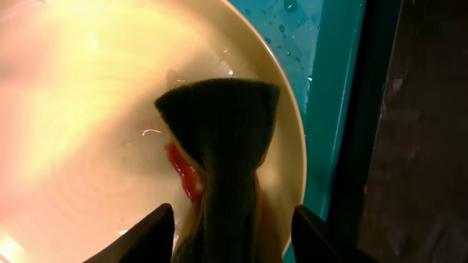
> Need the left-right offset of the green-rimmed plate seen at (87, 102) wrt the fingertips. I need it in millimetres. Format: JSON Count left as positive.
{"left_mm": 71}
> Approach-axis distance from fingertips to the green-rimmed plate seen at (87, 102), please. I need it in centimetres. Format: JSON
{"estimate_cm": 3.8}
